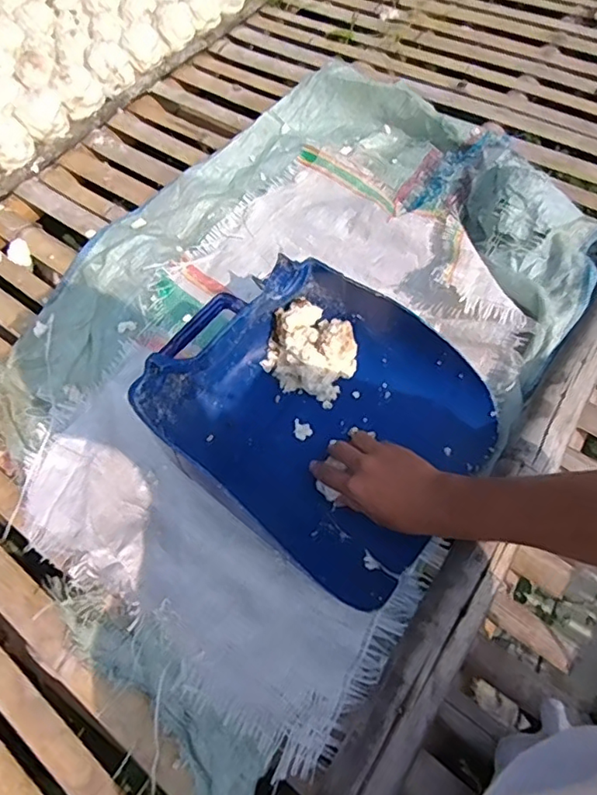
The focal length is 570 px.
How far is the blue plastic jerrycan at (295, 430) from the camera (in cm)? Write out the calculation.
Edge pixels: (190, 320), (429, 542)
True size ≈ 37.3 cm
Size in the image = √((429 - 190)² + (542 - 320)²) = 326 px
Depth = focal length × true size / size in the image = 570 × 37.3 / 326 = 65.2 cm
